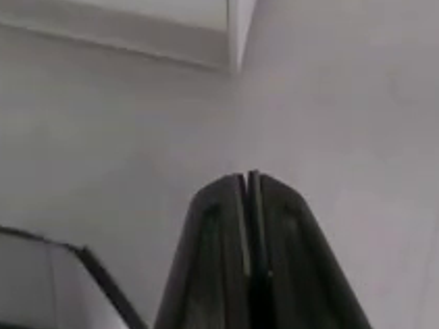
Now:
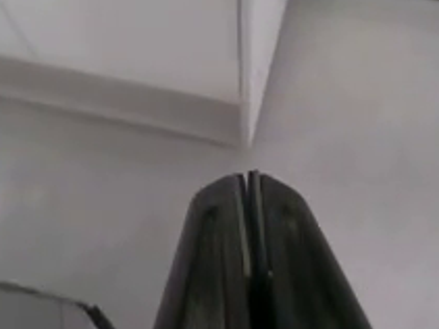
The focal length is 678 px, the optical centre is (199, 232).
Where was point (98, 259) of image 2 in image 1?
[86, 187]
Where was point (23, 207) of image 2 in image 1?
[8, 135]
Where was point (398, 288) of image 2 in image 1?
[386, 212]
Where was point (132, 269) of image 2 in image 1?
[120, 197]
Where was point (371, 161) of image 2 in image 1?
[361, 84]
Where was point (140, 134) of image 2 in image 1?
[124, 57]
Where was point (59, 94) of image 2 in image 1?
[38, 16]
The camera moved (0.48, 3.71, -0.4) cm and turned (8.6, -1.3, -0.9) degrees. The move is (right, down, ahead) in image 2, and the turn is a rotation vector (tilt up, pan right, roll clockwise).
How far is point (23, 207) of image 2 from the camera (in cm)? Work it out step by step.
In image 1: (8, 135)
Lens distortion: small
With the camera's turn undone = (8, 135) rotated by (-8.6, 1.3, 0.9) degrees = (27, 235)
Shift in y = 235 - 207 = 28 px
Pixels from centre = 235 - 232 = 3 px
Depth = (focal length × move down - pixels from centre × move ahead) / shift = (678 × 3.71 - 3 × (-0.4)) / 28 = (2515.38 - (-1.2)) / 28 = 2516.58 / 28 = 89.9 cm
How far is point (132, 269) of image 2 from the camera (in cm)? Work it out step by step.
In image 1: (120, 197)
Lens distortion: small
With the camera's turn undone = (120, 197) rotated by (-8.6, 1.3, 0.9) degrees = (135, 298)
Shift in y = 298 - 269 = 29 px
Pixels from centre = 298 - 232 = 66 px
Depth = (focal length × move down - pixels from centre × move ahead) / shift = (678 × 3.71 - 66 × (-0.4)) / 29 = (2515.38 - (-26.4)) / 29 = 2541.78 / 29 = 87.6 cm
